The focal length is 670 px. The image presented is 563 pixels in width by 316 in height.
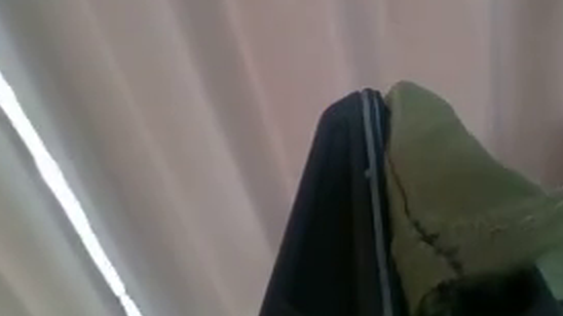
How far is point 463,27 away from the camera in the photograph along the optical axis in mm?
902

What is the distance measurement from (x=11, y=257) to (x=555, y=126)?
0.842 meters

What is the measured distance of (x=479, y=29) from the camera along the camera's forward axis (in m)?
0.915

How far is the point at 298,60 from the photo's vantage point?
82.9cm

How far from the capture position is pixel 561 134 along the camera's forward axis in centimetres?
109.3

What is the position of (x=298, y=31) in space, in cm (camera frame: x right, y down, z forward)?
(2.3, -15.4, 80.7)

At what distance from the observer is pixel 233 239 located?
3.082ft

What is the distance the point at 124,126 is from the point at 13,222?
0.573ft

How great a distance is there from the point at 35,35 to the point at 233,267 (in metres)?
0.431

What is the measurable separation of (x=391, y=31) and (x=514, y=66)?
0.766 ft

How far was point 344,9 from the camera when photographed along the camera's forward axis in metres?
0.812

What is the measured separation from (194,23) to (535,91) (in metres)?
0.566

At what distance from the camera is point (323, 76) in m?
0.850

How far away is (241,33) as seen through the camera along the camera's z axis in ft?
2.599

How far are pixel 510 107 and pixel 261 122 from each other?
415mm

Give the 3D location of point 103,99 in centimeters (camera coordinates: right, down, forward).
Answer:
(-20.1, -6.8, 77.8)

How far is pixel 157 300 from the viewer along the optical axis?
95.5 centimetres

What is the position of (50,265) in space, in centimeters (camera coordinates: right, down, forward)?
(-28.7, 13.5, 86.2)
